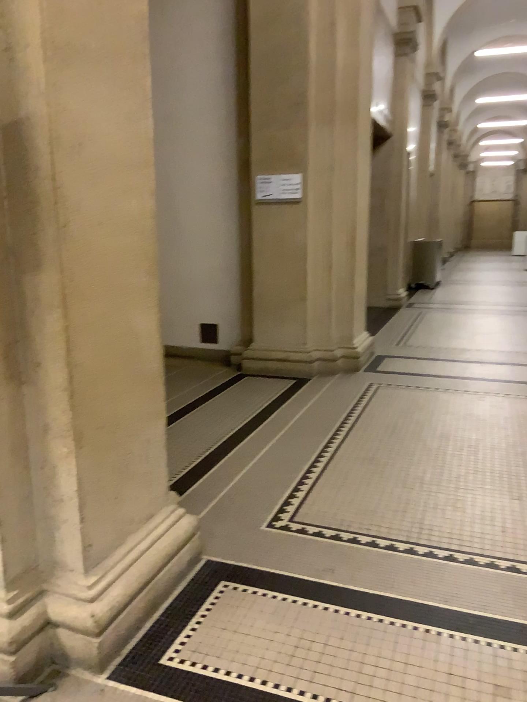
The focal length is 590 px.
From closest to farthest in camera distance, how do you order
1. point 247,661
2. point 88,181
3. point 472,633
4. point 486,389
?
point 88,181 < point 247,661 < point 472,633 < point 486,389

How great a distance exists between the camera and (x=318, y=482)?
317 centimetres

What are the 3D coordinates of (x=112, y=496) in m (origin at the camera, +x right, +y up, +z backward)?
(-0.52, -0.50, -2.00)

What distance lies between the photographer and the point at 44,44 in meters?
1.60

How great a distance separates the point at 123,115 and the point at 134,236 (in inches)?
15.3

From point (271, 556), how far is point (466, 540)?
868 mm

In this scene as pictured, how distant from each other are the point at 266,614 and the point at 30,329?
4.23ft

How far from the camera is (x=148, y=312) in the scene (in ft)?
6.95

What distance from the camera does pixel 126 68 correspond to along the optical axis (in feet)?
6.24

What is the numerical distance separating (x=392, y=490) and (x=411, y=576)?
0.76 m

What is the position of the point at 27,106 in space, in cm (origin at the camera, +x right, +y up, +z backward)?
(-65, 66, -160)

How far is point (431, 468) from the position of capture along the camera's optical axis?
3.33 m

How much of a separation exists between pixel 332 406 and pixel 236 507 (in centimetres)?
179

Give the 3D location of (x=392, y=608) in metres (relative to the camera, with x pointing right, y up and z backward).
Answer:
(0.46, -0.95, -2.13)

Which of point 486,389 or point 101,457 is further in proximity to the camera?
point 486,389

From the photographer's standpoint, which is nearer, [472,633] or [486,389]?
[472,633]

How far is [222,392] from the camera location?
196 inches

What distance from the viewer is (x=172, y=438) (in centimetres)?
387

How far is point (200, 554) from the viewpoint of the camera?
8.13ft

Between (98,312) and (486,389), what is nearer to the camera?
(98,312)

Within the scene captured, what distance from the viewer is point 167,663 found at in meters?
1.87

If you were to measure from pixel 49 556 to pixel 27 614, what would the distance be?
0.18 meters

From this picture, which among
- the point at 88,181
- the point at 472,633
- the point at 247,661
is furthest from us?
the point at 472,633
